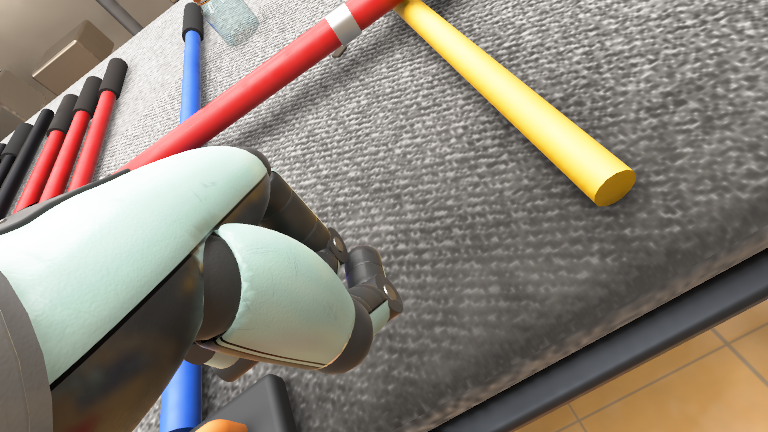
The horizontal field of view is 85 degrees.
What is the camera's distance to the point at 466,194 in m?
0.296

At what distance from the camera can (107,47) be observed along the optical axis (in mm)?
1570

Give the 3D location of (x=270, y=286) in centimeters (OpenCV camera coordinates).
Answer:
(-2.4, 1.5, 8.8)

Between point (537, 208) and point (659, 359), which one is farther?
point (659, 359)

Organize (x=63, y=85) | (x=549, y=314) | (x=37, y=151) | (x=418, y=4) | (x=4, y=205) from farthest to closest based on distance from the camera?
(x=63, y=85)
(x=37, y=151)
(x=4, y=205)
(x=418, y=4)
(x=549, y=314)

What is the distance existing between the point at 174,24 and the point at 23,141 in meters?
0.444

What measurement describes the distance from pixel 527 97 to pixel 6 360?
293 mm

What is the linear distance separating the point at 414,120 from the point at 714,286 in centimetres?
24.2

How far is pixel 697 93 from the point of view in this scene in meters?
0.255

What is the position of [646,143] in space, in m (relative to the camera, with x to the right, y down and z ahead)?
(0.159, -0.044, 0.253)

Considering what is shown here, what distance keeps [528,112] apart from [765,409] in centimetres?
77.8

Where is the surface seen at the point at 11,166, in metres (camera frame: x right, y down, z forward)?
(-0.811, -0.108, 0.911)

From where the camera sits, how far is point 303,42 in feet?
1.420

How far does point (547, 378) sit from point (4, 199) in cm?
96.3

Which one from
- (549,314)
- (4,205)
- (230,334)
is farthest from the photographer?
(4,205)

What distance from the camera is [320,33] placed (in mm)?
430

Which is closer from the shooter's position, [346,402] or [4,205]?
[346,402]

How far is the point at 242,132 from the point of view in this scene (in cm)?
50.9

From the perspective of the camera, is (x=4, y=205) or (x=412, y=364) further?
(x=4, y=205)

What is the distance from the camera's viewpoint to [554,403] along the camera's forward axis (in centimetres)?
24.8

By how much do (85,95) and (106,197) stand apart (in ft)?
3.319

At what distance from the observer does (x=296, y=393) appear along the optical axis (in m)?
0.273

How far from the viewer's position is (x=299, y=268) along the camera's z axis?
0.095 m
